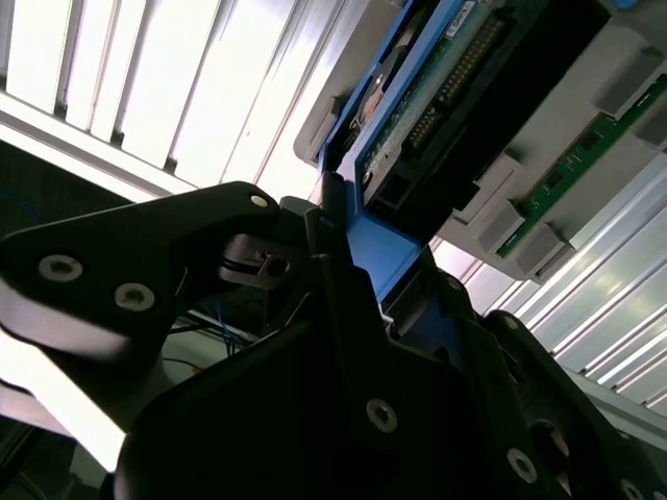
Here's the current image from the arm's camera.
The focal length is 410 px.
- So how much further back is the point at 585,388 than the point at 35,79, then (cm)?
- 11.4 cm.
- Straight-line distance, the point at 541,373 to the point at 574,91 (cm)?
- 20.9 cm.
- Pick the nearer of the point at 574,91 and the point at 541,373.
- The point at 541,373.
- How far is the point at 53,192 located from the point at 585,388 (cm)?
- 142.1 cm.
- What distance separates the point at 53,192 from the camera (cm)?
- 124.6 cm.
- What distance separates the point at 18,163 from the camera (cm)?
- 120.5 cm.
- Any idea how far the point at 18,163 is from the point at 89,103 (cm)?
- 121.2 cm.
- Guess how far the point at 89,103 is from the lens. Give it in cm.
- 27.7 cm.
